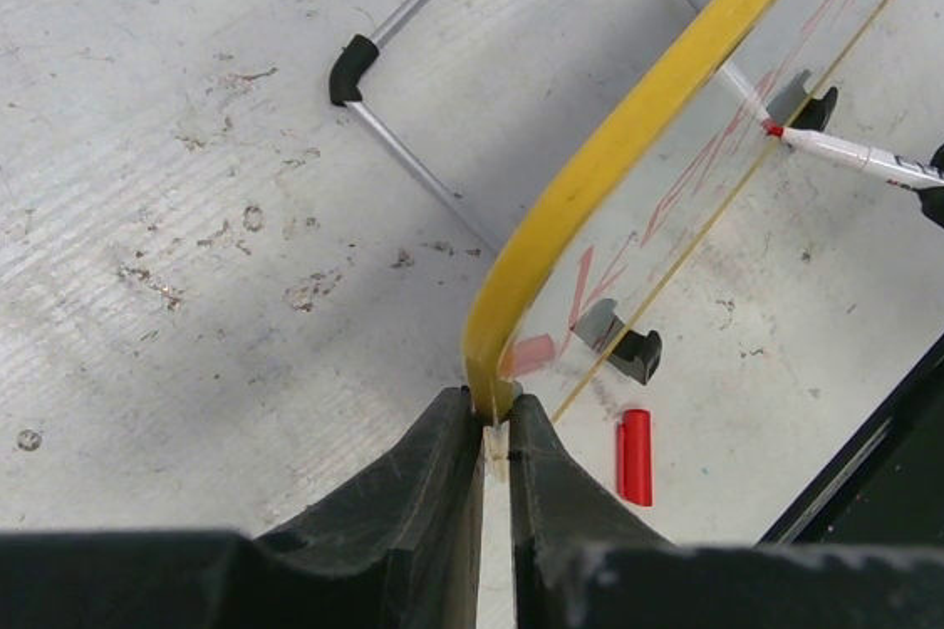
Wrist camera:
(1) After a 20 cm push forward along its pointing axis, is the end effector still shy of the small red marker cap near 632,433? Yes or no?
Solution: no
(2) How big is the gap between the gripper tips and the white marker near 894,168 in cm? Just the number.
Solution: 18
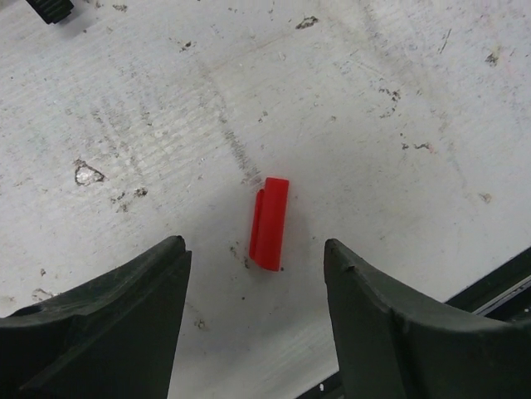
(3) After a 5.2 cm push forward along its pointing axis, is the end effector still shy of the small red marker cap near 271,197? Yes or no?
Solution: no
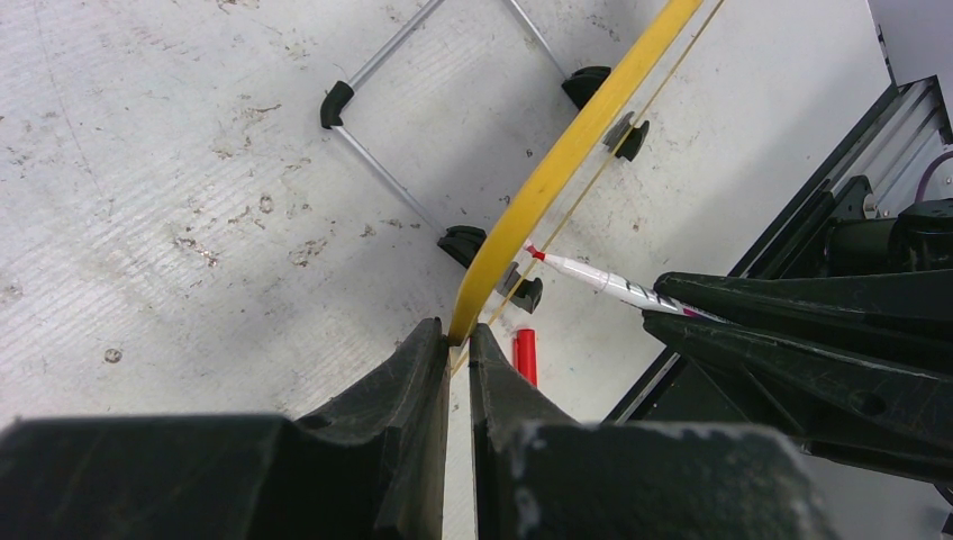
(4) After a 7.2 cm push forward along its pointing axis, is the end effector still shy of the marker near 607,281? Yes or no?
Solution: no
